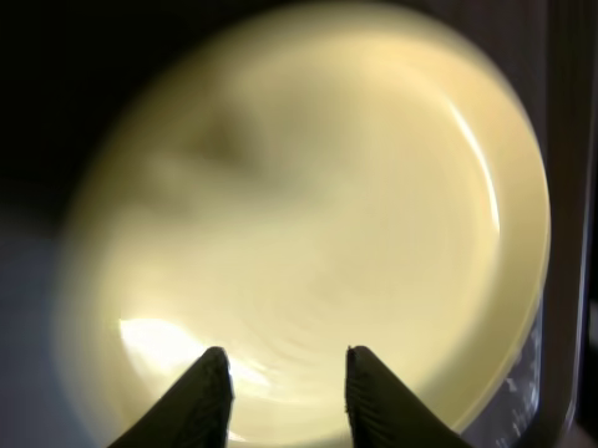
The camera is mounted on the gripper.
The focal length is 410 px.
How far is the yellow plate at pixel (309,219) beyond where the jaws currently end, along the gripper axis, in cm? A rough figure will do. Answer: 7 cm
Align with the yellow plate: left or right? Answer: Right
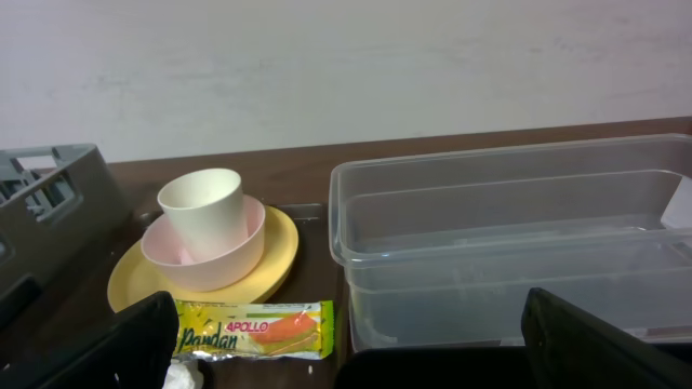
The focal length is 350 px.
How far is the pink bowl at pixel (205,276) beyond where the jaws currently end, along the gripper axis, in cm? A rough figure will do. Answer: 18 cm
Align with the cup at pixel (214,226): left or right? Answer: Left
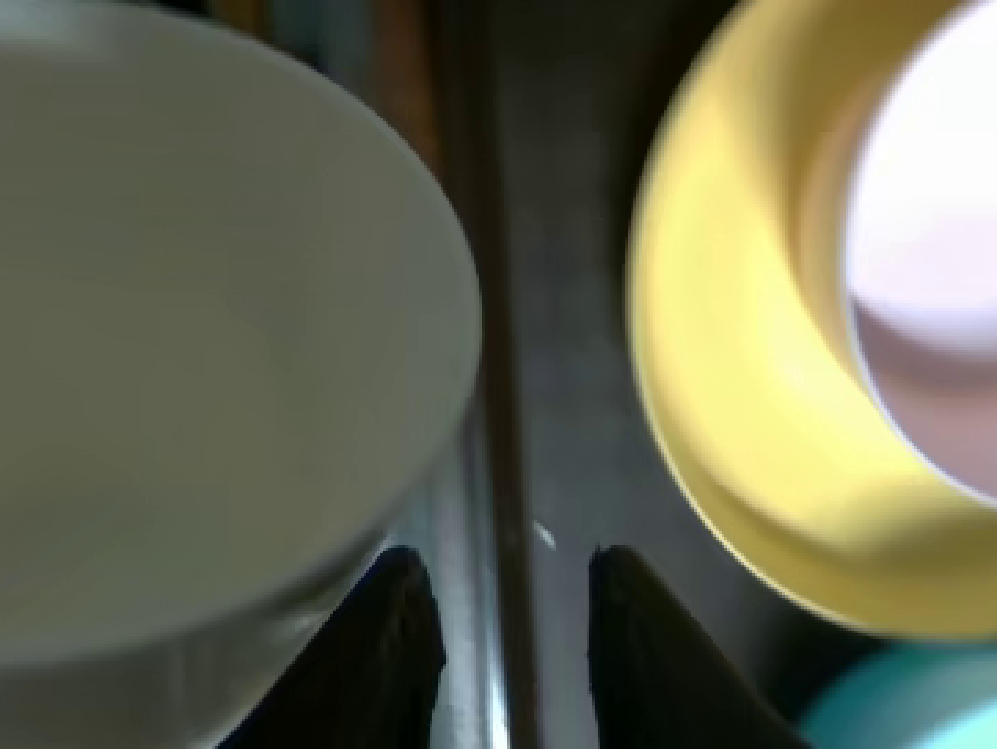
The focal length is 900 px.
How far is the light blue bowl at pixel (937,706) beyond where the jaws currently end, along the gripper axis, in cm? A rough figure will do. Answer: 8 cm
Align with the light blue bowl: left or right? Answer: Right
